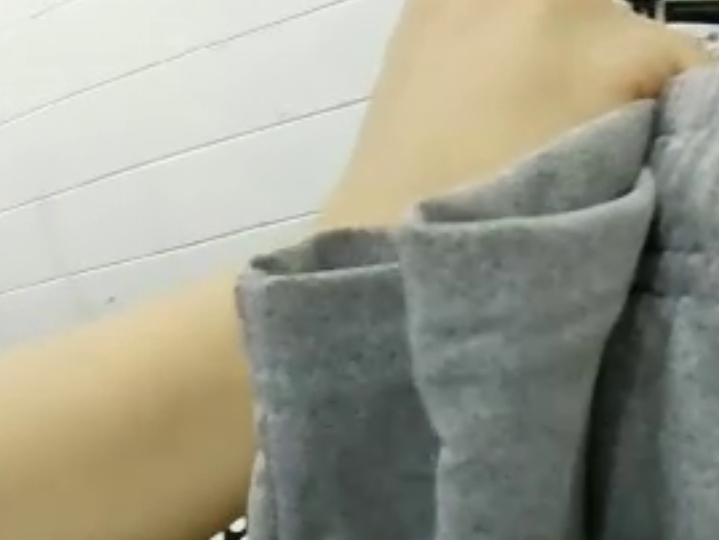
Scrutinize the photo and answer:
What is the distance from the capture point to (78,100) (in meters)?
1.907

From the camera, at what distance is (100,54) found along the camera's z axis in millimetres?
1863

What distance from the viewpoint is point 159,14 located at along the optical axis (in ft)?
5.914

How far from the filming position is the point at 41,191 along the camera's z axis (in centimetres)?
200.1

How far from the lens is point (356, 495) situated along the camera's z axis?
126mm

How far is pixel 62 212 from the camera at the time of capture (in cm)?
200.3

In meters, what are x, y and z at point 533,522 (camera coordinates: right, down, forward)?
(0.021, 0.031, 0.115)

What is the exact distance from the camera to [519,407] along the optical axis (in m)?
0.115

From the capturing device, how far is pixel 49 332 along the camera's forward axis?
211.6cm

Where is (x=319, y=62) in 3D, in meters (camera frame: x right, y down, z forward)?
(-0.075, -0.381, 1.748)

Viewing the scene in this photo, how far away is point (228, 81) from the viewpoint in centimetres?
180.6
